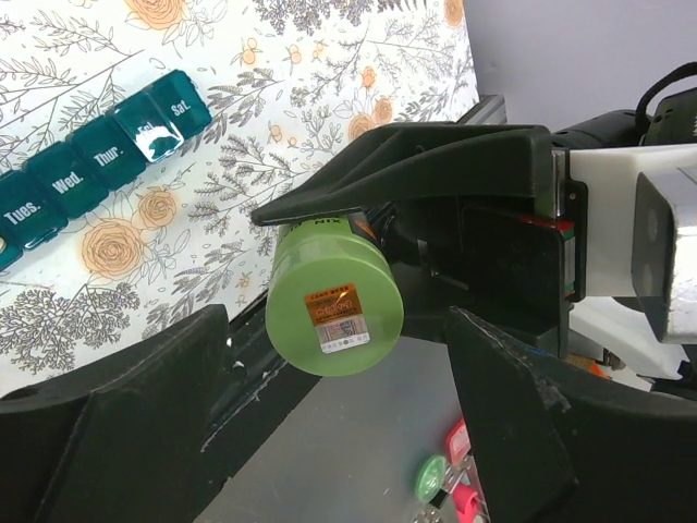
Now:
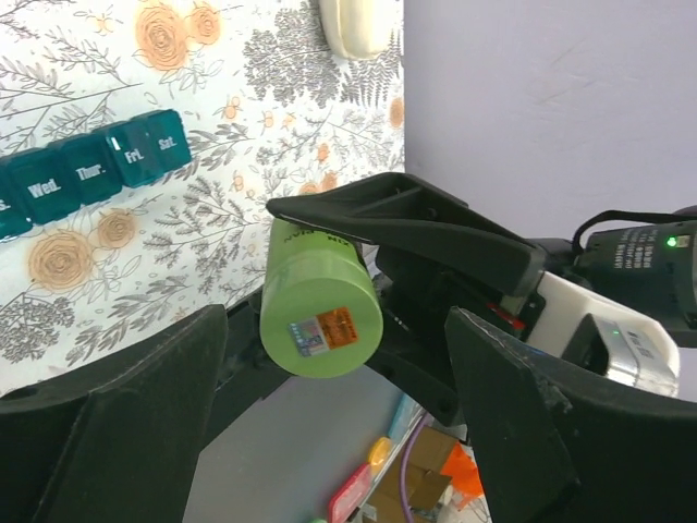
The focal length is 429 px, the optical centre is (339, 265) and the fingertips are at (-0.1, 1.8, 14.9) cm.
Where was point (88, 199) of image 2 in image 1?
[115, 184]
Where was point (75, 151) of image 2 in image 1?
[87, 139]
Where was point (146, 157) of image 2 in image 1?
[162, 127]
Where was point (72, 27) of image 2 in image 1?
[55, 8]
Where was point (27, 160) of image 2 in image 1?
[43, 158]
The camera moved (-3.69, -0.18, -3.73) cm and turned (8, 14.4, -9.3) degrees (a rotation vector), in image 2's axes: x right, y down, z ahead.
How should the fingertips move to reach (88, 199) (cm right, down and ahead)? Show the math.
Match in image 1: (115, 184)
Lens distortion: small
Without the rotation = (115, 184) rotated by (-8, -14.4, 9.3) degrees = (-23, 186)
Shift in x = -23 − 88 = -111 px
Pixels from centre = -23 − 339 = -362 px
Depth = (focal length × move right − pixels from centre × move ahead) / shift = (429 × (-3.69) − (-362) × (-3.73)) / (-111) = (-1583.01 − 1350.26) / (-111) = -2933.27 / (-111) = 26.4 cm
Right of the camera ≈ -15.7 cm
Down from the camera ≈ -4.1 cm
Offset = (right, down, depth) − fingertips = (-15.7, -4.1, 26.4) − (-0.1, 1.8, 14.9) = (-15.6, -5.9, 11.5) cm
Between the fingers? no
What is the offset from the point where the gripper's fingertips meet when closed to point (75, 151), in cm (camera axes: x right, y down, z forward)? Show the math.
Match in image 1: (87, 139)
Lens distortion: small
Without the rotation = (87, 139) rotated by (-8, -14.4, 9.3) degrees = (-46, 129)
Shift in x = -46 − 75 = -121 px
Pixels from centre = -46 − 339 = -385 px
Depth = (focal length × move right − pixels from centre × move ahead) / shift = (429 × (-3.69) − (-385) × (-3.73)) / (-121) = (-1583.01 − 1436.05) / (-121) = -3019.06 / (-121) = 25.0 cm
Right of the camera ≈ -15.6 cm
Down from the camera ≈ -6.7 cm
Offset = (right, down, depth) − fingertips = (-15.6, -6.7, 25.0) − (-0.1, 1.8, 14.9) = (-15.5, -8.5, 10.1) cm
Between the fingers? no
